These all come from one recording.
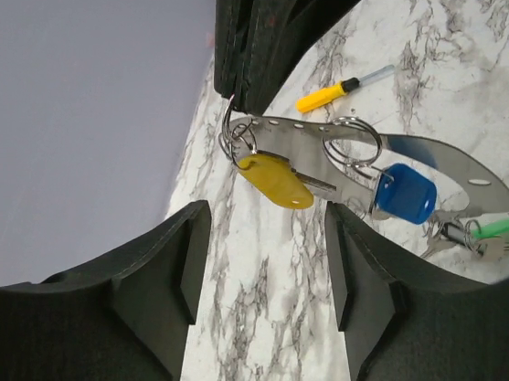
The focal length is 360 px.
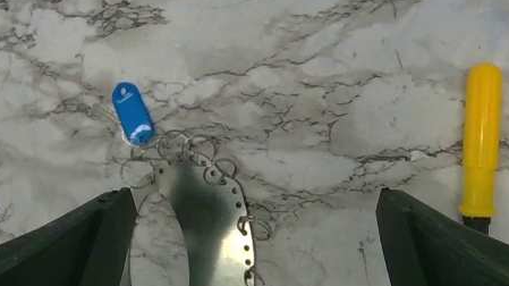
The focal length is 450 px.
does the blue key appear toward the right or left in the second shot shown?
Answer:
left
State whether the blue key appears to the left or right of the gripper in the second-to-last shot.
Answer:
right
